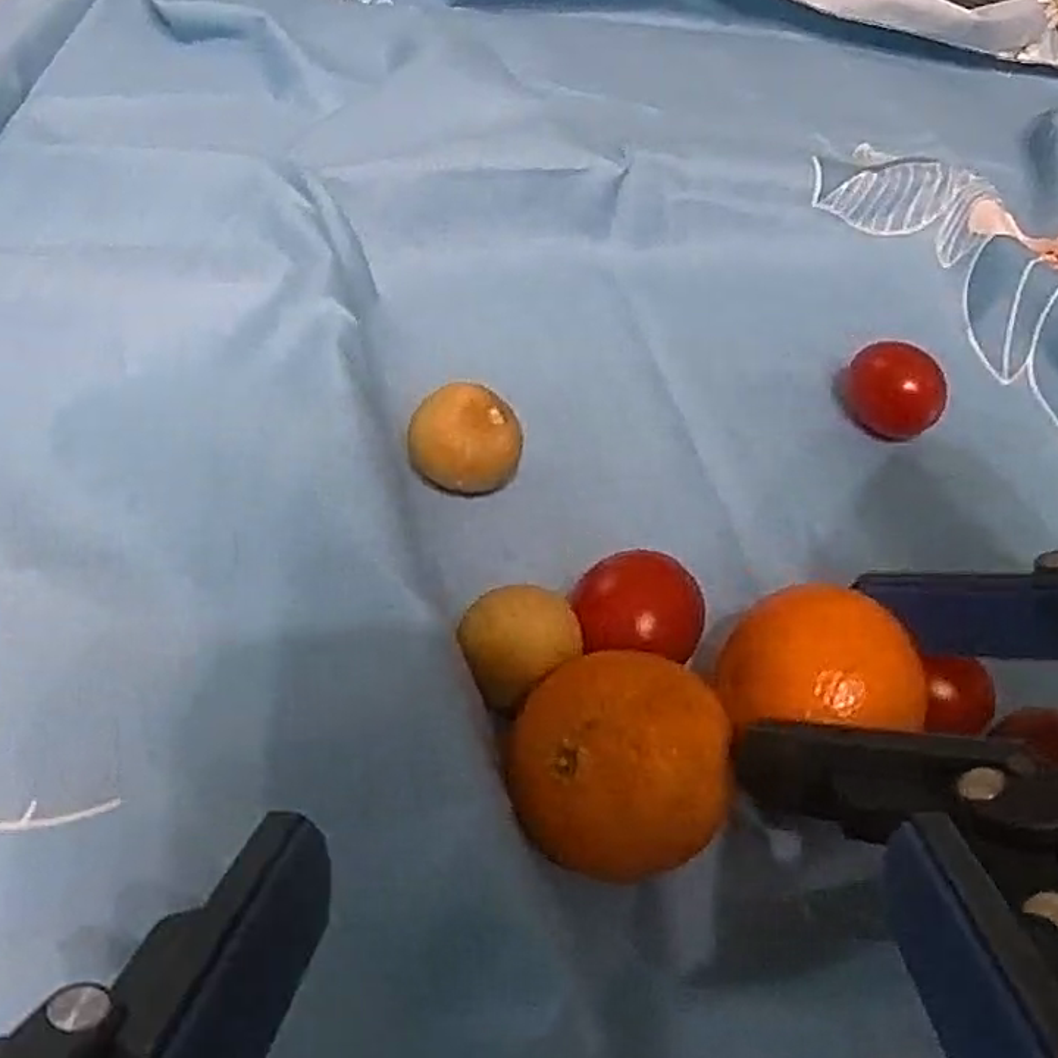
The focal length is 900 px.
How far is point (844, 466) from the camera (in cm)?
25.9
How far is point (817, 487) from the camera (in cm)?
25.1
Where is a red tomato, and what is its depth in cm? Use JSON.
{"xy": [638, 603], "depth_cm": 18.4}
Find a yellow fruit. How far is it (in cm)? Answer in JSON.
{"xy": [468, 429], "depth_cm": 20.4}
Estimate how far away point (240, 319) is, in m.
0.202
